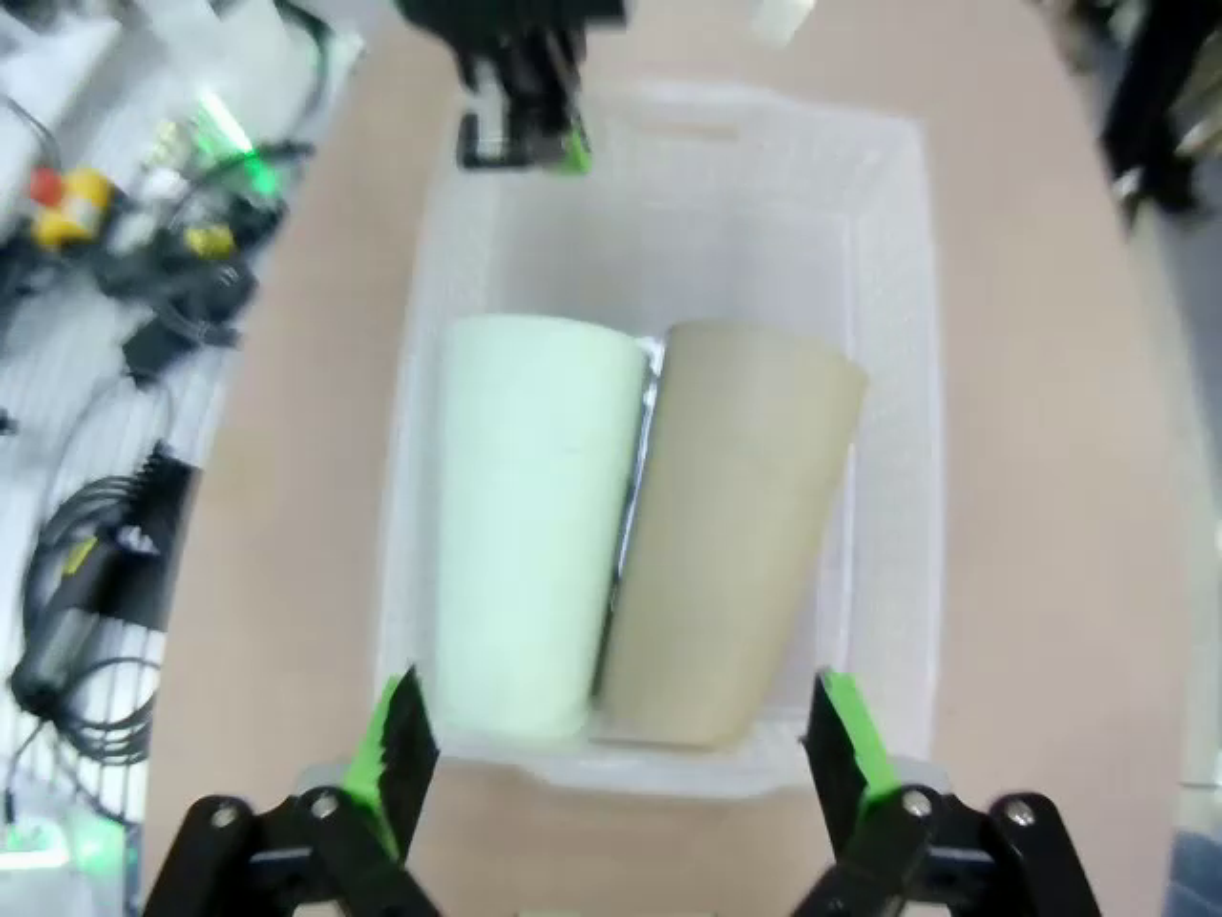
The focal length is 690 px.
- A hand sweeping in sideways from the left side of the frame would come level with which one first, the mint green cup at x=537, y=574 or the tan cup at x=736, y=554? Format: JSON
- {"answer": "the mint green cup"}
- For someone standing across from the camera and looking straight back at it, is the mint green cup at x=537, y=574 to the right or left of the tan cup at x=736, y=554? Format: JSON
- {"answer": "right"}
